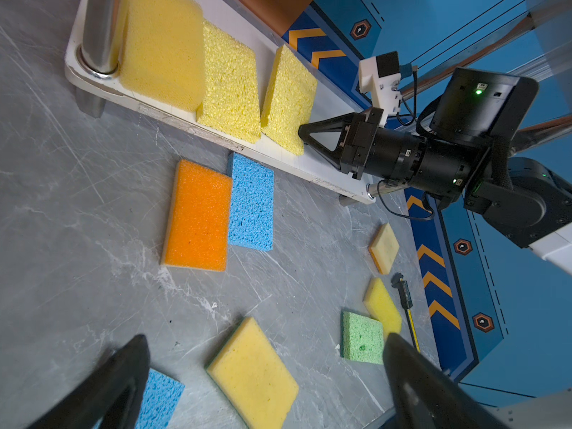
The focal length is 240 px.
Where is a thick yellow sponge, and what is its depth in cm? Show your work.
Pixel: (248, 371)
Endpoints: (228, 398), (280, 359)
Size in the image = √((280 − 228)² + (398 − 359)²) = 65 px
True size ≈ 7.5 cm
Depth = focal length × true size / size in the image = 240 × 7.5 / 65 = 27.7 cm
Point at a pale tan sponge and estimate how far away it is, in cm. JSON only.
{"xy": [384, 247], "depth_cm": 57.1}
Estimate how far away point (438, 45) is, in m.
0.607
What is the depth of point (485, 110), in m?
0.230
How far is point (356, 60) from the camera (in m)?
0.637
